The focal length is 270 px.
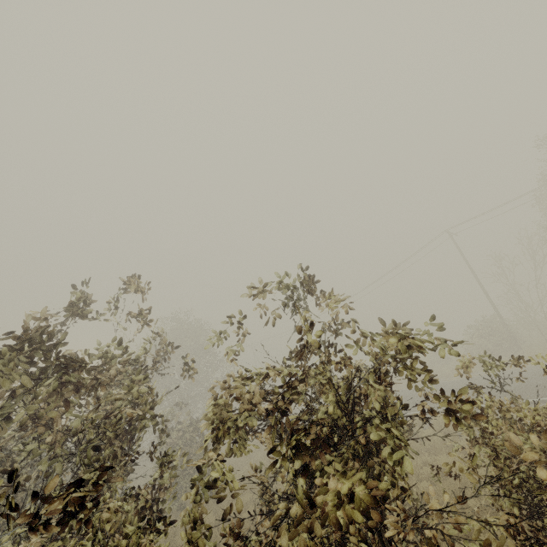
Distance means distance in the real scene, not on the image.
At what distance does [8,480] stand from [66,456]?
3.65 meters

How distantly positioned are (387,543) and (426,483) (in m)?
8.27

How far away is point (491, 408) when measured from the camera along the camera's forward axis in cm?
361

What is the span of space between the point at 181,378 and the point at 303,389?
28.2 metres

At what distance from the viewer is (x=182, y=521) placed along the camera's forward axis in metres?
2.85

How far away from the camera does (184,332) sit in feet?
91.5

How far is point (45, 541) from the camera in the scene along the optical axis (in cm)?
400

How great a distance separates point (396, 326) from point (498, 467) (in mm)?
2420

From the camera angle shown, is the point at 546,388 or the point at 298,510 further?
the point at 546,388

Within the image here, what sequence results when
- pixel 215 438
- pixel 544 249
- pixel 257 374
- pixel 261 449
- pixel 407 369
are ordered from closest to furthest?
pixel 407 369 < pixel 257 374 < pixel 215 438 < pixel 261 449 < pixel 544 249

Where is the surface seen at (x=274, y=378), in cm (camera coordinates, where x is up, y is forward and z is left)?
(-122, 319, -1)

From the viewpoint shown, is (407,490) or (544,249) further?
(544,249)

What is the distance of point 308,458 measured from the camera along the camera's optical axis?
2.12 metres

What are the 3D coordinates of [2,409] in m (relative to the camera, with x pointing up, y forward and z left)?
(-1.87, 3.76, 3.71)

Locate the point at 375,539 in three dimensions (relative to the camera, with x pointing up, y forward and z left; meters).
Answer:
(-2.74, 2.82, -1.05)

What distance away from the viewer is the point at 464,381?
63.3 feet

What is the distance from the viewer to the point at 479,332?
24.1 meters

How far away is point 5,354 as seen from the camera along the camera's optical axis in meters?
3.65

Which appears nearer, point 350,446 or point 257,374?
point 350,446

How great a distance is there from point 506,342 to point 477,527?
27.8 metres

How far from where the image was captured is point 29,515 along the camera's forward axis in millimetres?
1260

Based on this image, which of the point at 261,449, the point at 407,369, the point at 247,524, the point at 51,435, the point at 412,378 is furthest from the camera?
the point at 261,449
